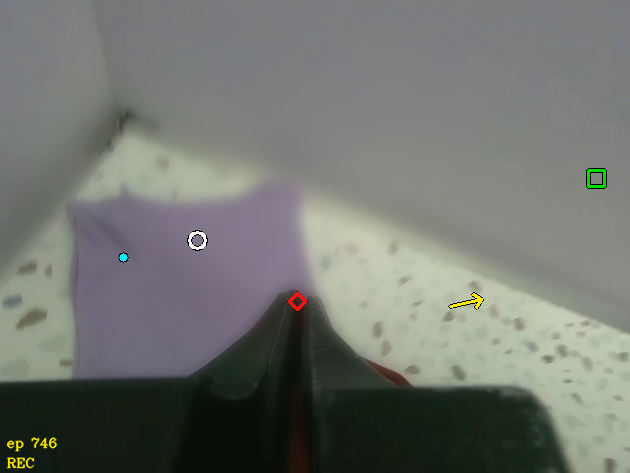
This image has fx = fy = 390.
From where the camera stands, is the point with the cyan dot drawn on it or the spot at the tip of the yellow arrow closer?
the point with the cyan dot drawn on it
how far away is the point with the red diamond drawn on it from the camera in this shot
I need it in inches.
5.2 inches
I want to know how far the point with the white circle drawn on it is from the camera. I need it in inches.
16.4 inches
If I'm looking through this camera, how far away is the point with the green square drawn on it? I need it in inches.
16.0 inches
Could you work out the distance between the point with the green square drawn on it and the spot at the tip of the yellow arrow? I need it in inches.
7.9 inches
